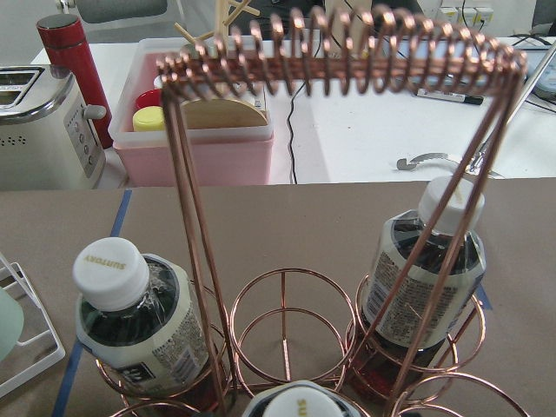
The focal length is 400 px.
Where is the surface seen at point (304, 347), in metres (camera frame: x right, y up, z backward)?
(0.024, -0.128, -0.378)

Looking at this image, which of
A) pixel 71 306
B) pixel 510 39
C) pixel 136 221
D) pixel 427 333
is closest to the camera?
pixel 427 333

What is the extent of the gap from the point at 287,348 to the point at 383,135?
53.5cm

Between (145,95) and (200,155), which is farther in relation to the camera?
(145,95)

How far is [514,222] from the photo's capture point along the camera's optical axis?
1.612 feet

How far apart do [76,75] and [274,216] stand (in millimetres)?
411

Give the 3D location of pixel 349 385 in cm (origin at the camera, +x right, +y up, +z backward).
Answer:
(6.2, -15.2, -35.2)

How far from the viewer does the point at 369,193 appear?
525 millimetres

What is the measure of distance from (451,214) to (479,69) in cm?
12.7

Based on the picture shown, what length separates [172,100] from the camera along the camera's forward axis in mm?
103

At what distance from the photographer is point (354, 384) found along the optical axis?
34.6 cm

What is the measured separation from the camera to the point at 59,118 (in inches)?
21.30

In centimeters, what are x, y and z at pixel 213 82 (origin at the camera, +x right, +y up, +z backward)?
(-1.6, 3.1, -9.7)

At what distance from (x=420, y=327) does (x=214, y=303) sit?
272mm

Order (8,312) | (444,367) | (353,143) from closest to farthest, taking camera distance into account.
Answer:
(8,312)
(444,367)
(353,143)

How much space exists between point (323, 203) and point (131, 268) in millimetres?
354

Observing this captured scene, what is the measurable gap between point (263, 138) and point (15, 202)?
0.34m

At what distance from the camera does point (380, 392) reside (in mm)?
317

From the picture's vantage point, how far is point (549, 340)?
1.263 feet

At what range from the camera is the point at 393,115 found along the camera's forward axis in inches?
33.02

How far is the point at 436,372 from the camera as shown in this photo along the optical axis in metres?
0.26

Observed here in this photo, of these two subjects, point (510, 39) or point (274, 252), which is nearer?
point (274, 252)

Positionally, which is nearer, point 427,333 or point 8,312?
point 427,333
